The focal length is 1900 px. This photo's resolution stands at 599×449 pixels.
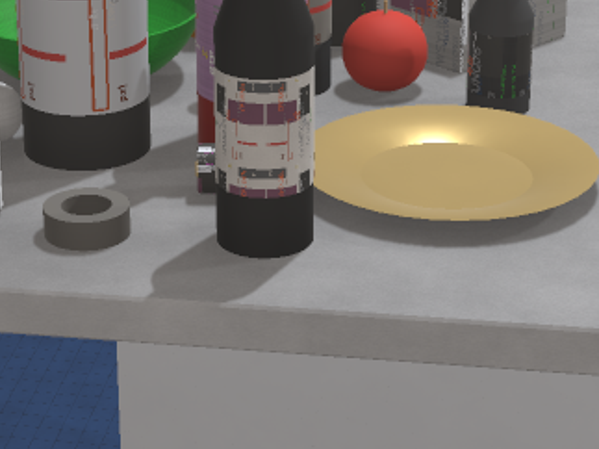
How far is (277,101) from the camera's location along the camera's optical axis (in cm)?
111.4

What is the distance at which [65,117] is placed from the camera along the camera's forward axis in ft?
4.145

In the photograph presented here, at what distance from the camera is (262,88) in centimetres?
110.9

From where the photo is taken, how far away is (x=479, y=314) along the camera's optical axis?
42.88 inches

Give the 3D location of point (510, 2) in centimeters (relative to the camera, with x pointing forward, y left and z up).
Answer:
(134.2, -14.9, 15.6)

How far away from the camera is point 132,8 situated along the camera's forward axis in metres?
1.251

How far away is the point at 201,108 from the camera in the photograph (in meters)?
1.301

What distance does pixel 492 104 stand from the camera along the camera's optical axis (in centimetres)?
136.7

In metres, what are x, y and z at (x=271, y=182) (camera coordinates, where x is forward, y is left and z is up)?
(1.135, 0.017, 0.025)

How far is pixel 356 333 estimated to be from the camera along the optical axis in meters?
1.095

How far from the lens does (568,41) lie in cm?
152.3

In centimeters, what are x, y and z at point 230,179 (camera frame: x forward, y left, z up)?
(114.1, 4.1, 2.7)
